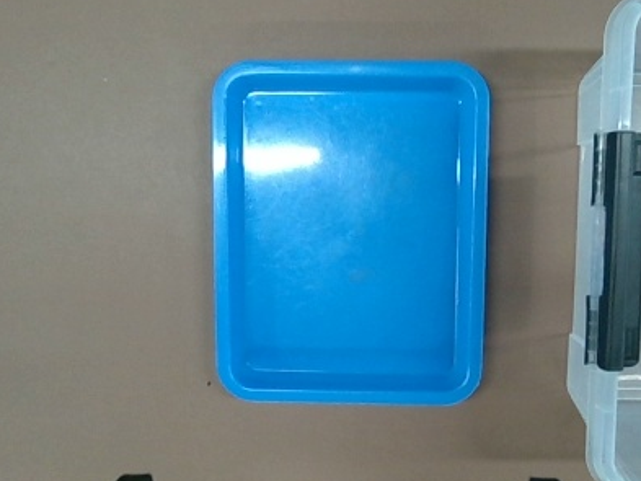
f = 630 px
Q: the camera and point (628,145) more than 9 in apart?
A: Yep.
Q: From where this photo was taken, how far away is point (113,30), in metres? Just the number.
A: 0.658
